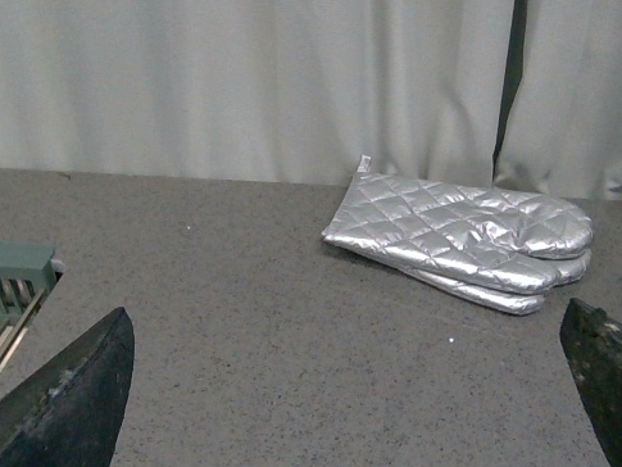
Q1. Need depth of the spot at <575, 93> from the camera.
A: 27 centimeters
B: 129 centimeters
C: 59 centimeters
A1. C: 59 centimeters

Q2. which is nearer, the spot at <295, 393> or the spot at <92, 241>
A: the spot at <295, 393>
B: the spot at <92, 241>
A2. A: the spot at <295, 393>

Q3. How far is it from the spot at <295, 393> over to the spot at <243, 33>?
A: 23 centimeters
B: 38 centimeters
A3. B: 38 centimeters

